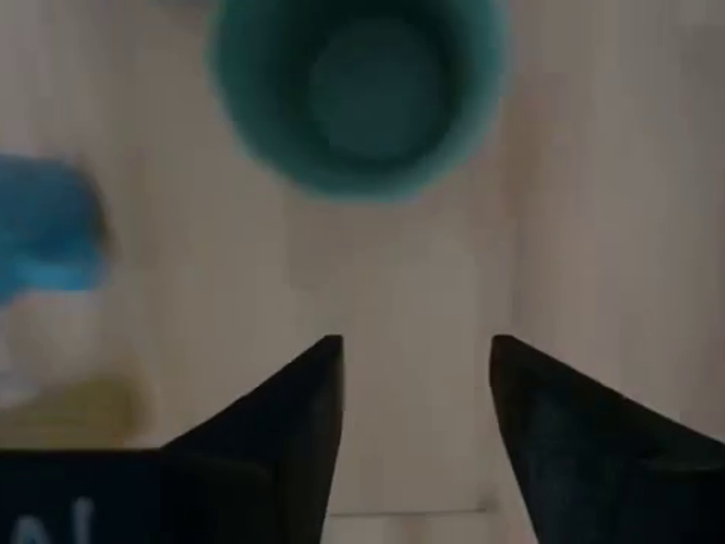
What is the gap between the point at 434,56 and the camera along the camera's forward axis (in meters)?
0.234

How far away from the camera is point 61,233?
279 mm

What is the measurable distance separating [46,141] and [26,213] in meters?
0.074

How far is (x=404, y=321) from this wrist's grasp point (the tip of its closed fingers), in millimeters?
156

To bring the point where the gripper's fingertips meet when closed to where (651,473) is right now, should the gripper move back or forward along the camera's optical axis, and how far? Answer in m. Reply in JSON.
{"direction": "back", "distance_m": 0.056}

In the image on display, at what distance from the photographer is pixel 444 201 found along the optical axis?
0.824 feet

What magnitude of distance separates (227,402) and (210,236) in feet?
0.318

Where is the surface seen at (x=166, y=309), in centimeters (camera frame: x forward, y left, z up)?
(27.5, 10.8, -2.1)

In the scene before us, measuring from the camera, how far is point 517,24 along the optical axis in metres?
0.264

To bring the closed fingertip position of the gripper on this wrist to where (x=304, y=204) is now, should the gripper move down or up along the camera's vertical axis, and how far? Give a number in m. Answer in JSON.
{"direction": "up", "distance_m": 0.055}

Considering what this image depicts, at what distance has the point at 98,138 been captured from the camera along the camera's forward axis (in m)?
0.258

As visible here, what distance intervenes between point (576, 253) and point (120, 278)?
0.263m

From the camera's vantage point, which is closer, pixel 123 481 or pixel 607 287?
pixel 123 481

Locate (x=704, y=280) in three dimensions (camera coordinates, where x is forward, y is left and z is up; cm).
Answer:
(28.6, -20.7, -0.5)

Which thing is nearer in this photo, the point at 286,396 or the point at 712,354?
the point at 286,396

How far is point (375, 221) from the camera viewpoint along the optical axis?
255 millimetres

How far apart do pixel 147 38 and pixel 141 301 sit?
13.6 centimetres

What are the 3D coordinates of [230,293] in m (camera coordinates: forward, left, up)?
(0.270, 0.072, -0.012)

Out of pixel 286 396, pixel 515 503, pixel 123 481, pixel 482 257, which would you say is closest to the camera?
pixel 123 481

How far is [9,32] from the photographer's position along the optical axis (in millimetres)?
290

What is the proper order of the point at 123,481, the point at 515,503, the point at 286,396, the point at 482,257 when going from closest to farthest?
the point at 123,481
the point at 286,396
the point at 482,257
the point at 515,503

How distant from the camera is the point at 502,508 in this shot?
33.4cm

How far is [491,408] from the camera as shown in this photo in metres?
0.271

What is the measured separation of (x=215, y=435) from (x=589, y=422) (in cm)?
5.0

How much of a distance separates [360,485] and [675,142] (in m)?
0.269

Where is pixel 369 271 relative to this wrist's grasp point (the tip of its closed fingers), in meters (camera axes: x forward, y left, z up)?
(0.152, 0.010, 0.020)

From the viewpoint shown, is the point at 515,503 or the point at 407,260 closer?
the point at 407,260
